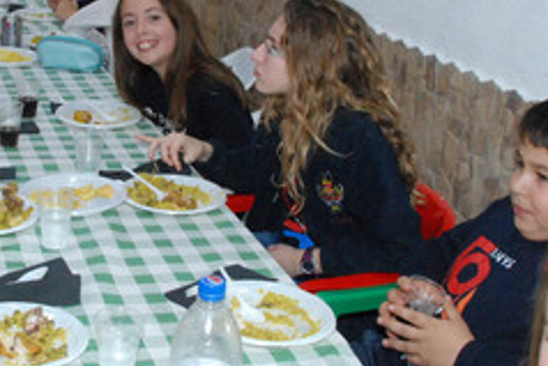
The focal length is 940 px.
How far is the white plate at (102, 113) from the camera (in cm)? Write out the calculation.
Edges: (55, 114), (139, 114)
True size across the line of sight ≈ 30.2 cm
Size in pixels = 139 − 55 = 84 px
Distance = focal length × true size ÷ size in pixels = 940 × 30.2 ÷ 84 = 338.0 cm
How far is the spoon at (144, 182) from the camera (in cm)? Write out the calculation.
Edges: (126, 169), (164, 199)
True size across the line of sight ≈ 13.8 cm
Size in pixels = √((164 − 126)² + (199 − 169)²) = 48 px
Distance = focal length × true size ÷ size in pixels = 940 × 13.8 ÷ 48 = 270.2 cm
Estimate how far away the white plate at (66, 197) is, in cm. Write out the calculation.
Edges: (21, 194), (125, 189)
True size across the line of sight ≈ 28.9 cm
Size in pixels = √((125 − 21)² + (194 − 189)²) = 104 px
Distance = focal length × true size ÷ size in pixels = 940 × 28.9 ÷ 104 = 261.2 cm
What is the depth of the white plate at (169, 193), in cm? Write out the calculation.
Edges: (125, 193), (227, 197)
True size across the line of sight ≈ 28.7 cm
Size in pixels = √((227 − 125)² + (197 − 193)²) = 102 px
Distance = focal length × true size ÷ size in pixels = 940 × 28.7 ÷ 102 = 264.5 cm
